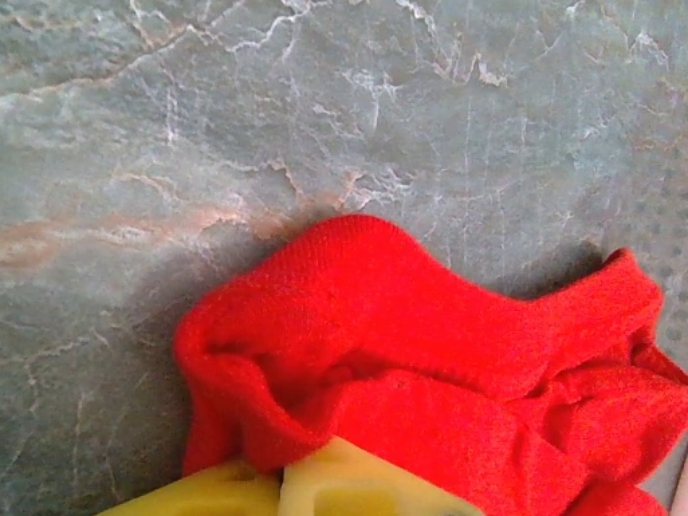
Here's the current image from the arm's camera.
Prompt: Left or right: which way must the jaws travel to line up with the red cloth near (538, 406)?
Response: right

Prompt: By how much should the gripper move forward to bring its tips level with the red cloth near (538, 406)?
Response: approx. 1.7 in

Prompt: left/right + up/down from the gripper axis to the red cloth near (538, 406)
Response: right: 2.7 in, down: 1.0 in

